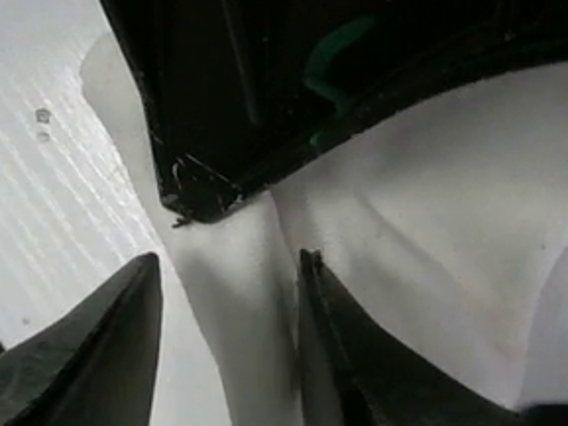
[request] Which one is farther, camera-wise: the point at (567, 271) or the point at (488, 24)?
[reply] That's the point at (567, 271).
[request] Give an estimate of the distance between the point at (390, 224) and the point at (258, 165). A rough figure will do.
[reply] 0.04 m
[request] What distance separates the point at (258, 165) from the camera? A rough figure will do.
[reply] It's roughly 0.13 m from the lens.
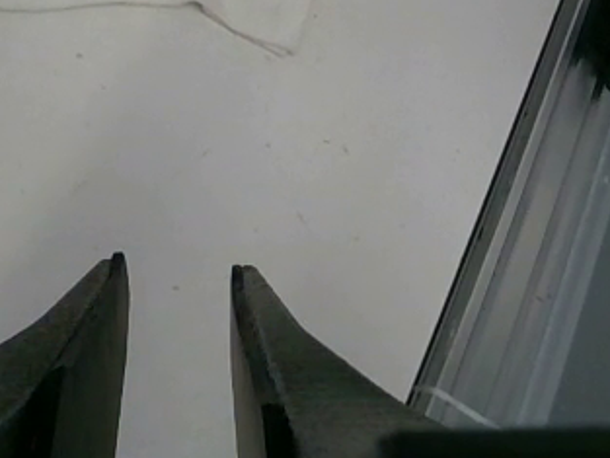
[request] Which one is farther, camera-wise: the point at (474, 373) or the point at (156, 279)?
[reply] That's the point at (474, 373).
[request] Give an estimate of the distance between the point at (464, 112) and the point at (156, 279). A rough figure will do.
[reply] 0.26 m
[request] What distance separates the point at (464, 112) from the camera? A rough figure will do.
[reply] It's roughly 0.56 m from the lens.
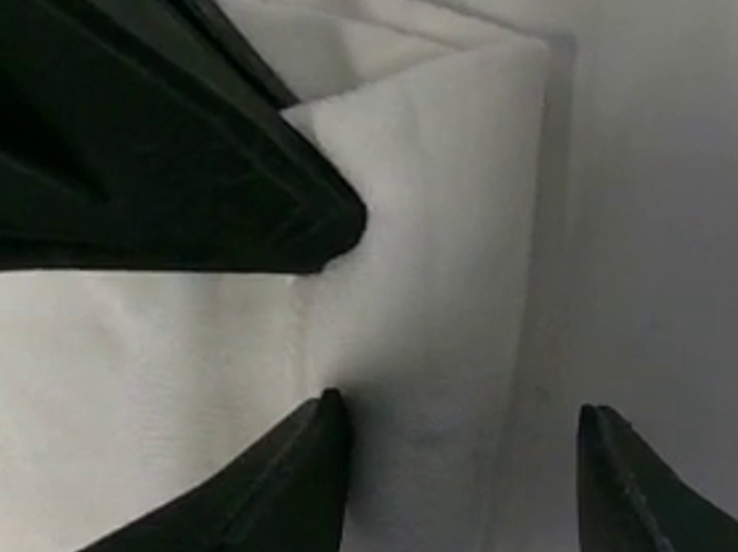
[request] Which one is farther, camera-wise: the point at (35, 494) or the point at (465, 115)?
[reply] That's the point at (35, 494).
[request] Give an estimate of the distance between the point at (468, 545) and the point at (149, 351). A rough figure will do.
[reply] 0.06 m
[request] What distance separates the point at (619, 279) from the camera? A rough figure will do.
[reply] It's roughly 0.15 m from the lens.
